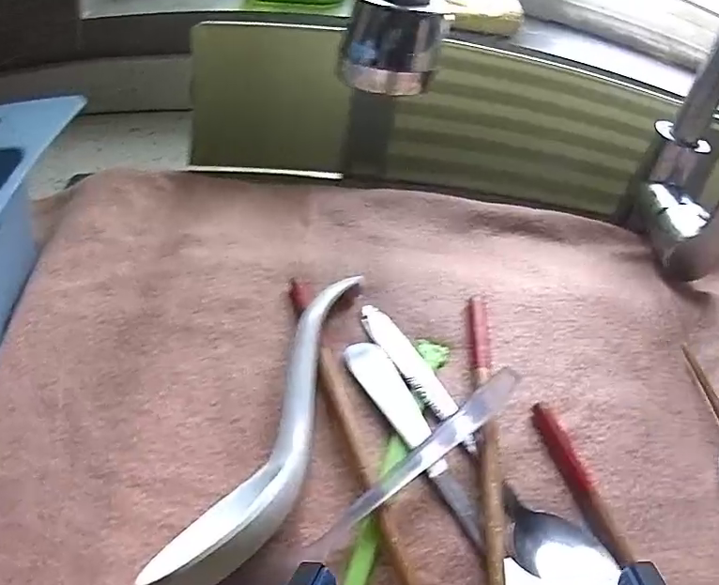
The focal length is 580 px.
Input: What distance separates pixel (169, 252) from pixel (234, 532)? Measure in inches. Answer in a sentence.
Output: A straight line from pixel (169, 252) to pixel (234, 532) would be 7 in long.
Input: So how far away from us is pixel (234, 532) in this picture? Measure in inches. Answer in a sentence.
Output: Relative to the camera, pixel (234, 532) sits at a depth of 6 in.
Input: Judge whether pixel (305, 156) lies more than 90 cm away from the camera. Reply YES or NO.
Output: NO
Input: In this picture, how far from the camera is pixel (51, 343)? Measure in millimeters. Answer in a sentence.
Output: The camera sees pixel (51, 343) at a depth of 245 mm.
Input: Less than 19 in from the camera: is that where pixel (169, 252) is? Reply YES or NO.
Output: YES
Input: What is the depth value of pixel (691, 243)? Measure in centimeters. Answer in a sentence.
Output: Relative to the camera, pixel (691, 243) sits at a depth of 29 cm.
